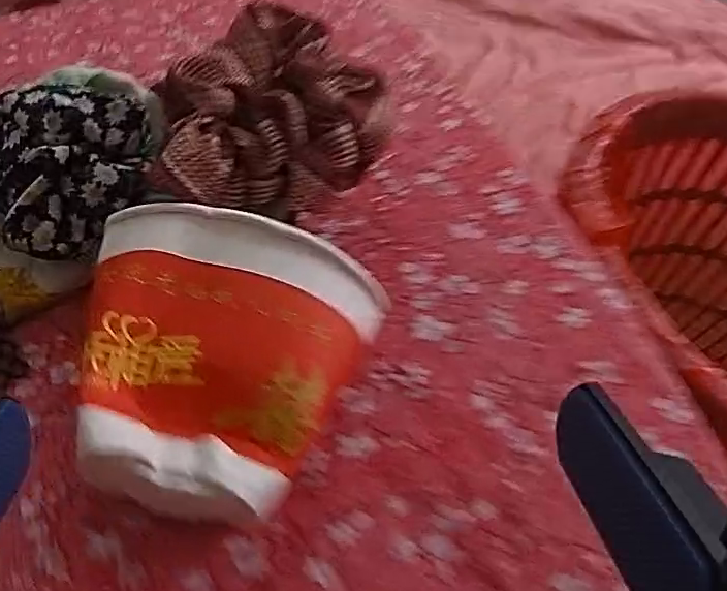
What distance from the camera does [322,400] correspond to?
183 millimetres

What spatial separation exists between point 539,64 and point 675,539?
0.938 meters

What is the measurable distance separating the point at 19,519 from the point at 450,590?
0.130 metres

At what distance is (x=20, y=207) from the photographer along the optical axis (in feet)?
0.662

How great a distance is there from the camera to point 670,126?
1.231 feet

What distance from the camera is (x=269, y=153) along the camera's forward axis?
20.6 cm

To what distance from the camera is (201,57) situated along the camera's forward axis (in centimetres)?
21.4

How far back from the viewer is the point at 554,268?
250 millimetres

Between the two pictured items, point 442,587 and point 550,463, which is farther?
point 550,463

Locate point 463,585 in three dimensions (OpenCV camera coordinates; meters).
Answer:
(0.029, 0.082, 0.165)

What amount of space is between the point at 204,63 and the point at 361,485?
0.154m

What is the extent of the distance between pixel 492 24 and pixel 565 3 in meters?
0.210

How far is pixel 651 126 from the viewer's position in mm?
368

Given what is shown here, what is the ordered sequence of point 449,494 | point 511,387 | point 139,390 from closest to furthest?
1. point 139,390
2. point 449,494
3. point 511,387

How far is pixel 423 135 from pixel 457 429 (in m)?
0.166

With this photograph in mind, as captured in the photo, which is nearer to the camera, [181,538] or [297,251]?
[181,538]

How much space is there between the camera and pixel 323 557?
170mm

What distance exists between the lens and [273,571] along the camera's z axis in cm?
16.7

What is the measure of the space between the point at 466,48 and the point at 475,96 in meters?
0.175

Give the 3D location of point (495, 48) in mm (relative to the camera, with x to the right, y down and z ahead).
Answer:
(216, -385, 942)

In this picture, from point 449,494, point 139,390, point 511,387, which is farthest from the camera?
point 511,387

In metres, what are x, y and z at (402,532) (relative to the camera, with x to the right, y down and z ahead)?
(0.012, 0.069, 0.176)
